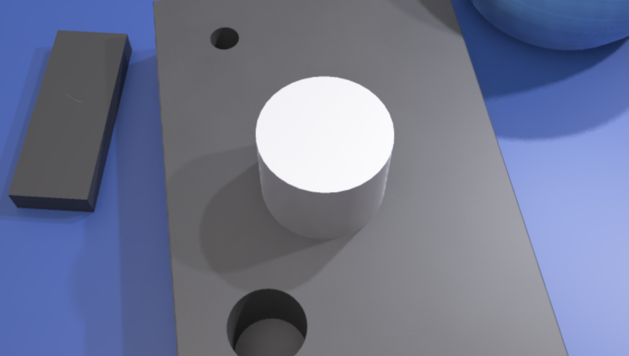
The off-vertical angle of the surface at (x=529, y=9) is 11 deg.
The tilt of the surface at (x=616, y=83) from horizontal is 0 deg.
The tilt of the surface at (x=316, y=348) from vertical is 90 deg.
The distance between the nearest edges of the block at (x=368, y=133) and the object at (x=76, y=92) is 15 mm.
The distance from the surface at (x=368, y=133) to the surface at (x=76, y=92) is 138 mm.
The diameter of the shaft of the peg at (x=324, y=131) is 43 mm.
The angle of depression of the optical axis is 60 deg.
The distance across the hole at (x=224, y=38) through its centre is 11 mm.
